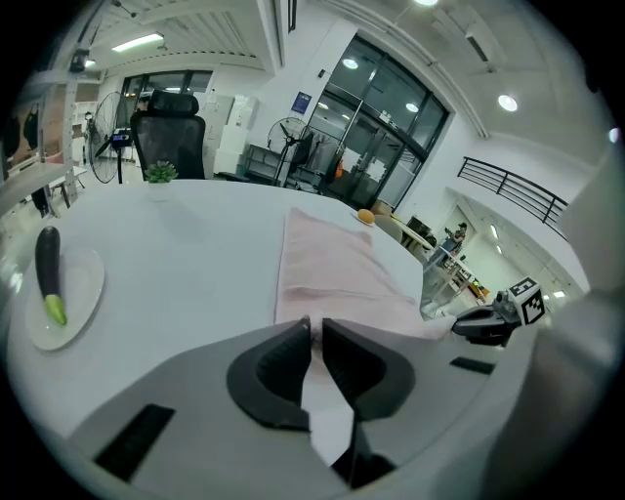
1. distance from camera to point [435, 225]? (Unit: m)
4.45 m
2. Which is the more faraway one, point [406, 148] or point [395, 274]?
point [406, 148]
3. How much depth separates point [282, 338] from point [432, 310]? (Unit: m)
1.73 m
4. checking depth order, point [289, 298] or point [350, 130] nearer the camera?
point [289, 298]
5. Calculate the distance from point [406, 148] to point [432, 310]. (Unit: m)
4.20 m
